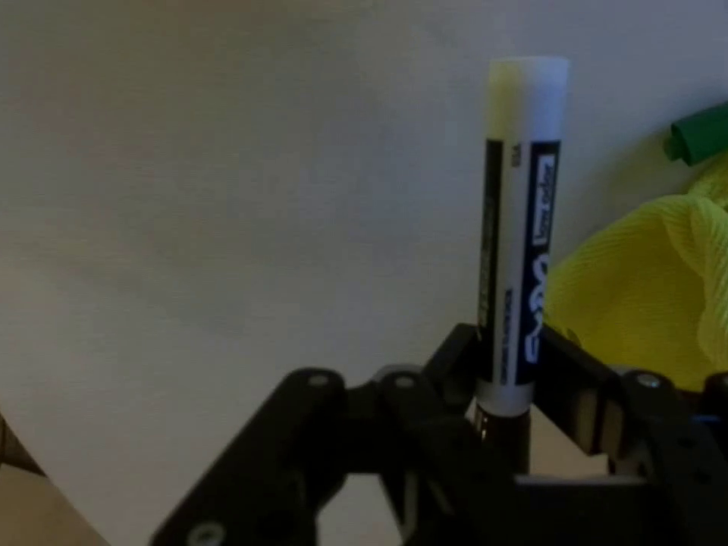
> What's the z-distance of the black Expo marker seen at (522, 220) from the camera? [centimeters] Use a full sentence.
The depth at the black Expo marker seen at (522, 220) is 12.4 cm.
> What's the z-distance of the surface at (334, 293) from the camera? [centimeters] Use a full sentence.
The depth at the surface at (334, 293) is 26.3 cm.
> What's the z-distance of the surface at (429, 111) from the camera? [centimeters] Use a full sentence.
The depth at the surface at (429, 111) is 20.8 cm.
> What's the z-distance of the surface at (31, 225) from the camera? [centimeters] Use a full sentence.
The depth at the surface at (31, 225) is 25.4 cm.
> What's the z-distance of the surface at (635, 168) from the camera? [centimeters] Use a full sentence.
The depth at the surface at (635, 168) is 21.5 cm.
> What's the z-distance of the surface at (274, 233) from the camera? [centimeters] Use a full sentence.
The depth at the surface at (274, 233) is 24.6 cm.
> what is distance of the surface at (655, 285) to the camera
[centimeters] Use a full sentence.
From the lens, the surface at (655, 285) is about 19.9 cm away.
